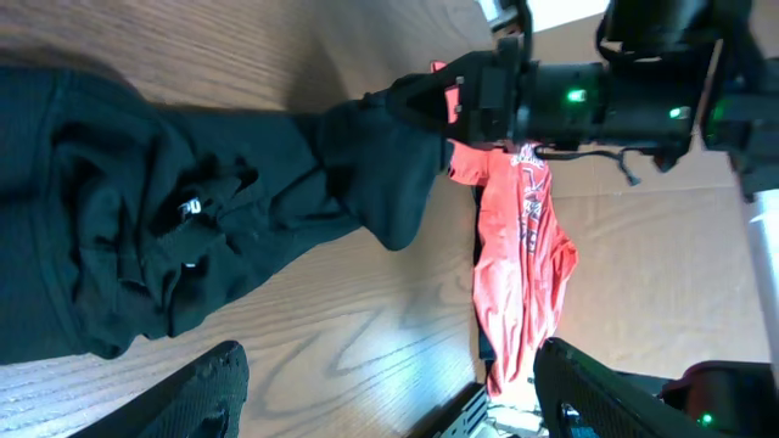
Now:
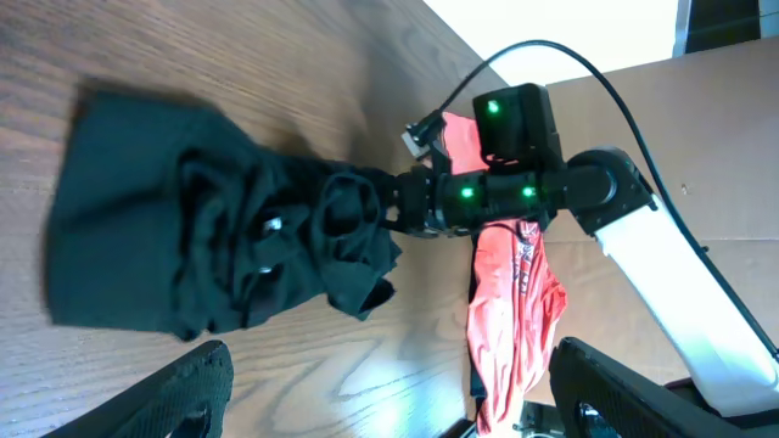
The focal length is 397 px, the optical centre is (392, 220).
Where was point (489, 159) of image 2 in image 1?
moved
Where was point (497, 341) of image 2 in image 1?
[505, 302]
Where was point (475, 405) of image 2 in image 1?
[484, 368]
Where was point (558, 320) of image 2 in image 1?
[568, 278]
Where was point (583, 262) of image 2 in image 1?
[593, 216]
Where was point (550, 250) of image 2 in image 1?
[559, 205]
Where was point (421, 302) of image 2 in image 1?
[422, 268]
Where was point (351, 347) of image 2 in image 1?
[347, 320]
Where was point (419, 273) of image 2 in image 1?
[418, 238]
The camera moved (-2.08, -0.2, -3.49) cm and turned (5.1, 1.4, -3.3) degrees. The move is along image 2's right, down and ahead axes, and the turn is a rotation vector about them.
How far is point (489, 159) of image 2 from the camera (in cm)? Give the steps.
Same point in image 1: it moved, so can't triangulate
Depth ~ 37.3 cm
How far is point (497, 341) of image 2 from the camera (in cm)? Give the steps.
Same point in image 1: (505, 302)
Lens distortion: small
With the camera's turn undone = (505, 302) rotated by (-5.1, -1.4, 3.3) degrees = (491, 345)
Shift in x = 491 - 497 = -6 px, too small to triangulate
Depth ~ 81.8 cm
